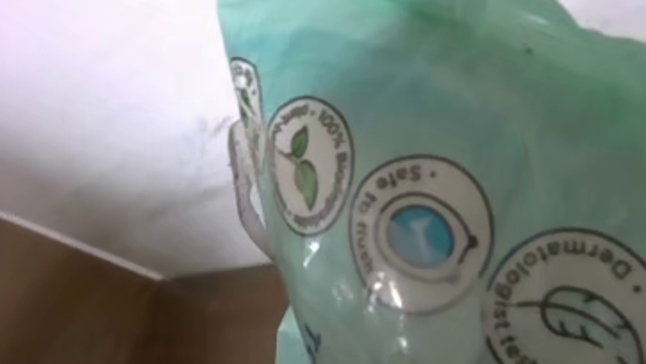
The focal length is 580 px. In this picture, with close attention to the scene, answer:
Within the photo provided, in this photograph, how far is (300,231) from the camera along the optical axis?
71 millimetres

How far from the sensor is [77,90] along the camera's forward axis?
16.44 inches

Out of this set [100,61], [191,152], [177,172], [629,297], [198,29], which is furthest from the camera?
[177,172]

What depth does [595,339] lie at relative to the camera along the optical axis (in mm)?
56

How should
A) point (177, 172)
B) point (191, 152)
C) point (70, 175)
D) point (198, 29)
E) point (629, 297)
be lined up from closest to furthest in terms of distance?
point (629, 297), point (198, 29), point (191, 152), point (177, 172), point (70, 175)

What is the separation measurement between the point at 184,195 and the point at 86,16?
22.3 cm

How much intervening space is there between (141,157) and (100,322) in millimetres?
365

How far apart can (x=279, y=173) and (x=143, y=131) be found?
0.393 m

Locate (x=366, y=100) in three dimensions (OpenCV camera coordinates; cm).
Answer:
(0.6, -1.0, 7.1)

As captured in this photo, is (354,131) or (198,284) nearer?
(354,131)

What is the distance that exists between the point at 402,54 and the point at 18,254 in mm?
789

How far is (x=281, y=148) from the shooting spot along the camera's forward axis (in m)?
0.075

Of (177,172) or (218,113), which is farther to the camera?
(177,172)

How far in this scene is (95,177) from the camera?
0.556 metres

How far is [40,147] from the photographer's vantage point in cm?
53.1

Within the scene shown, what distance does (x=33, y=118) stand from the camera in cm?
48.6

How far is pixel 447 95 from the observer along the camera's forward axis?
68 millimetres

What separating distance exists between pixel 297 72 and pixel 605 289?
0.153 ft

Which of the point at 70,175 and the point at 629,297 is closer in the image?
the point at 629,297

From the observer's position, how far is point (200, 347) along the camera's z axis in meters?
0.649

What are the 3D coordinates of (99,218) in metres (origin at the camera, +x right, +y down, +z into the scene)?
(-0.240, 0.040, 0.664)

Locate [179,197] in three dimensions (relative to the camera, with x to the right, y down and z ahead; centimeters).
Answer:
(-12.6, 1.4, 54.0)
